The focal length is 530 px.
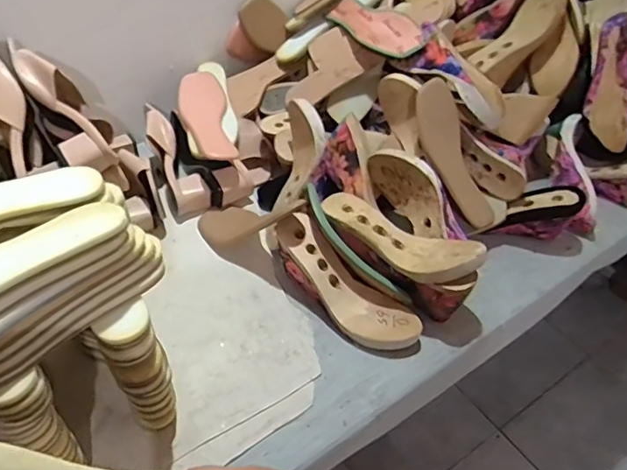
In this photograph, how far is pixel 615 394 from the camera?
1.433 meters

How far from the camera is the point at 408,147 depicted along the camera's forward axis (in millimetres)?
873

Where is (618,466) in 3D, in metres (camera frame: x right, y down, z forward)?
(0.767, 0.585, 1.321)

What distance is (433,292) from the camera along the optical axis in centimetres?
70.9

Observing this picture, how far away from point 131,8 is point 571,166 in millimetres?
770

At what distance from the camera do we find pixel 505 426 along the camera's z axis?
4.509 ft

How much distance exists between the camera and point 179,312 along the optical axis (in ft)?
2.447

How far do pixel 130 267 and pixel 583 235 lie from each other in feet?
2.408

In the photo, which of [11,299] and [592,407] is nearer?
[11,299]

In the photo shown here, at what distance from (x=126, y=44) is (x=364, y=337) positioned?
0.637m

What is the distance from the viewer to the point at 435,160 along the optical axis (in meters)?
0.820

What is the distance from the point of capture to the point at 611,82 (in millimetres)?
894

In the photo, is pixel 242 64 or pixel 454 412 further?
pixel 454 412

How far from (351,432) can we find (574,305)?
1.208 metres

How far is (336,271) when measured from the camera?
0.756 m

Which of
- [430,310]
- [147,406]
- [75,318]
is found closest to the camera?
[75,318]

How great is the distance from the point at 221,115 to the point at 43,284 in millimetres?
566

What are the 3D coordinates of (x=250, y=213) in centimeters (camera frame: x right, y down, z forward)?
(-10.5, -3.4, 87.5)

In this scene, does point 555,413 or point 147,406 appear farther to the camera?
point 555,413

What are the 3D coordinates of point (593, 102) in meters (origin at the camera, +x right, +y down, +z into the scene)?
(0.474, -0.222, 0.926)

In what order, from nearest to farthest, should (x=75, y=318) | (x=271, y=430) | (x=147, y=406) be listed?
(x=75, y=318)
(x=147, y=406)
(x=271, y=430)

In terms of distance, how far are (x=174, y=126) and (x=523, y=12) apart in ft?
2.124

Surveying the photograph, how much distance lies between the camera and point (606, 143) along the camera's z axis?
3.026 feet
